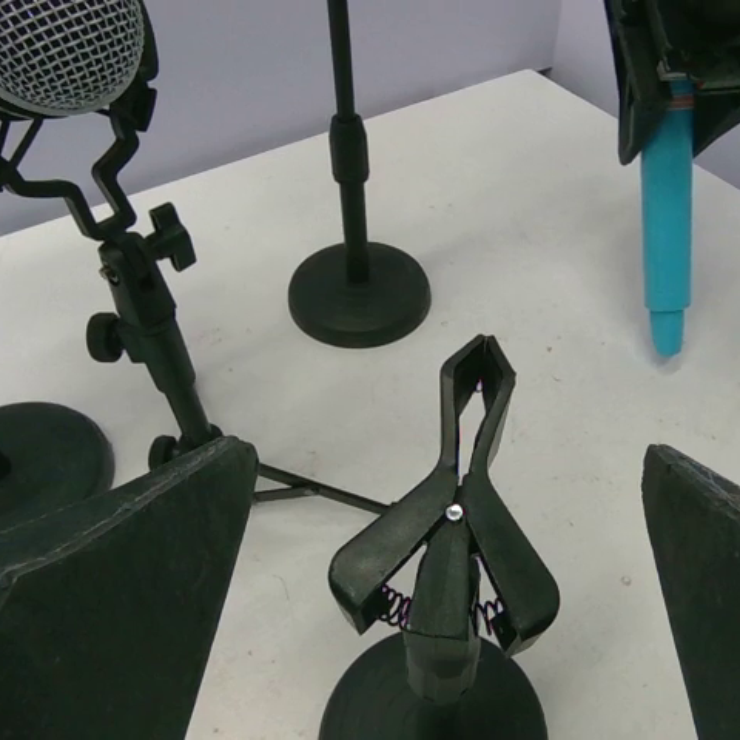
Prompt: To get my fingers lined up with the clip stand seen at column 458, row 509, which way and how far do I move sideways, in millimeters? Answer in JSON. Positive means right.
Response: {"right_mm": 3}

